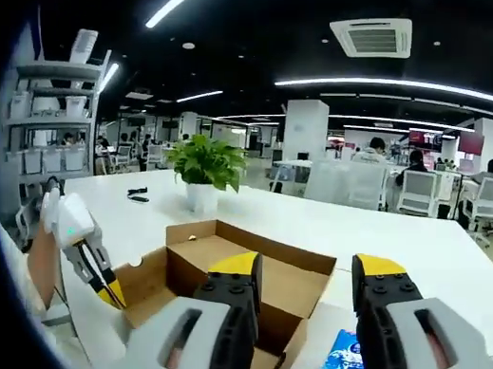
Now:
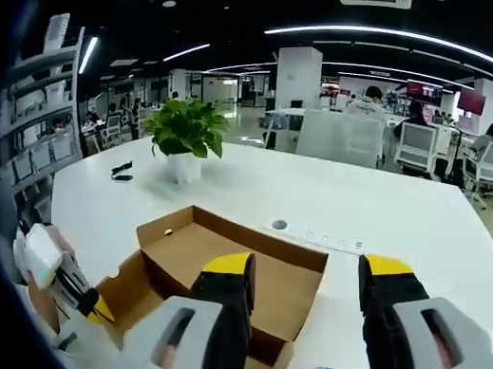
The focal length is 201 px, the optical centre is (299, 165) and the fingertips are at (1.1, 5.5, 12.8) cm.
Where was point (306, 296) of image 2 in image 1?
[315, 289]
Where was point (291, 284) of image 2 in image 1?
[301, 281]
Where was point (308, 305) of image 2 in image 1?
[317, 296]
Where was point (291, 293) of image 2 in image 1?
[302, 287]
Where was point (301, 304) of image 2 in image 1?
[311, 294]
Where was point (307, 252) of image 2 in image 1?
[317, 257]
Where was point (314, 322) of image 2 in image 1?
[322, 323]
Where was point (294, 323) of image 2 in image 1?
[307, 305]
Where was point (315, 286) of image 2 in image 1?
[323, 284]
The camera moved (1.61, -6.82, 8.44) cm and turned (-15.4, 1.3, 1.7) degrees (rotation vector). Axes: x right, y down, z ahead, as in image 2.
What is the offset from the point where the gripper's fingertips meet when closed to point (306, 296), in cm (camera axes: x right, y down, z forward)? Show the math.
In image 1: (315, 289)
Lens distortion: significant, but it mostly cancels in the depth
With the camera's turn undone = (315, 289) rotated by (15.4, -1.3, -1.7) degrees = (311, 223)
Parallax in y = 223 − 296 = -73 px
Pixels from centre = 223 − 165 = 58 px
Depth = (focal length × move down − pixels from centre × move ahead) / parallax = (201 × (-6.82) − 58 × 8.44) / (-73) = (-1370.82 − 489.52) / (-73) = -1860.34 / (-73) = 25.5 cm
Right of the camera ≈ 1.0 cm
Down from the camera ≈ 19.7 cm
Offset = (right, down, depth) − fingertips = (1.0, 19.7, 25.5) − (1.1, 5.5, 12.8) = (-0.1, 14.2, 12.7) cm
If I closed now, would that point be between the fingertips? no
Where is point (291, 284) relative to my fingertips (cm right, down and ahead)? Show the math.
In image 1: (301, 281)
Lens distortion: significant, but it mostly cancels in the depth
With the camera's turn undone = (301, 281) rotated by (15.4, -1.3, -1.7) degrees = (299, 217)
Parallax in y = 217 − 284 = -67 px
Pixels from centre = 217 − 165 = 52 px
Depth = (focal length × move down − pixels from centre × move ahead) / parallax = (201 × (-6.82) − 52 × 8.44) / (-67) = (-1370.82 − 438.88) / (-67) = -1809.7 / (-67) = 27.0 cm
Right of the camera ≈ -1.3 cm
Down from the camera ≈ 18.3 cm
Offset = (right, down, depth) − fingertips = (-1.3, 18.3, 27.0) − (1.1, 5.5, 12.8) = (-2.4, 12.8, 14.2) cm
If I closed now, would that point be between the fingertips? no
